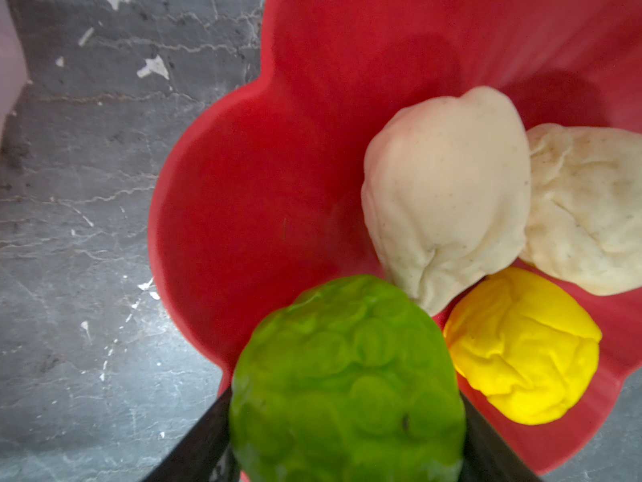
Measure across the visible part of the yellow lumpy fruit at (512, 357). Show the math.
Actual size ~ 6.1 cm
Opposite edges: (482, 393), (568, 294)
Size in pixels = sqrt((568 - 482)**2 + (393 - 294)**2) = 131 px
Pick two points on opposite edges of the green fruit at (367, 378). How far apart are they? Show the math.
Actual size ~ 6.3 cm
Opposite edges: (233, 378), (456, 378)
Size in pixels = 456 - 233 = 223 px
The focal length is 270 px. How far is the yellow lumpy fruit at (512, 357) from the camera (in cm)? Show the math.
Depth = focal length * actual size / size in pixels = 270 * 6.1 / 131 = 12.6 cm
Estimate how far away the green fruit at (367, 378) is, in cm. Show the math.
Depth = focal length * actual size / size in pixels = 270 * 6.3 / 223 = 7.6 cm
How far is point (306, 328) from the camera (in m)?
0.08
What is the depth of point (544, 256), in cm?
11.9
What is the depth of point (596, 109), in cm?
13.3
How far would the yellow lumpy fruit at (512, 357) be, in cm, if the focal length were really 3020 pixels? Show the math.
Depth = focal length * actual size / size in pixels = 3020 * 6.1 / 131 = 140.6 cm
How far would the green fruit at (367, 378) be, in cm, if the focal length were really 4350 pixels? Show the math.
Depth = focal length * actual size / size in pixels = 4350 * 6.3 / 223 = 122.9 cm
